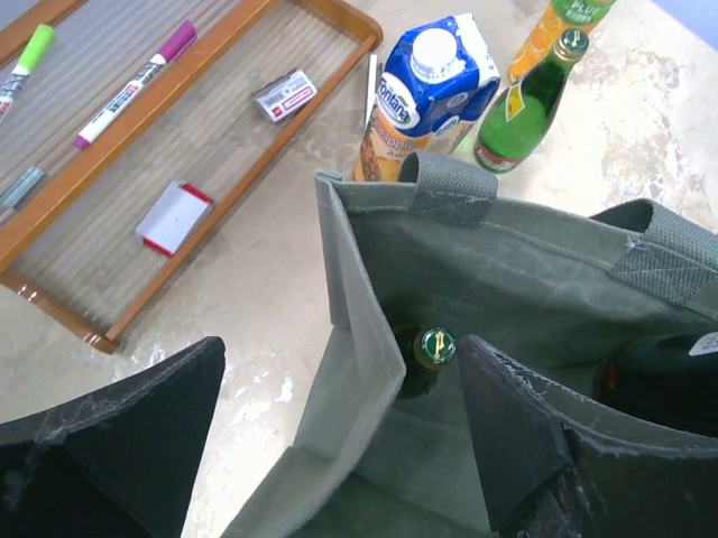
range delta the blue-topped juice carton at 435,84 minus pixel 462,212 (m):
0.058
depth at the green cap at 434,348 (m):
0.286
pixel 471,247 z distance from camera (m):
0.263
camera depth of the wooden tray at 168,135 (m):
0.514
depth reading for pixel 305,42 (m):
0.572
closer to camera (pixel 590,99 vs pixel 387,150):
pixel 387,150
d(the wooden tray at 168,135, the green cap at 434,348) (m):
0.418
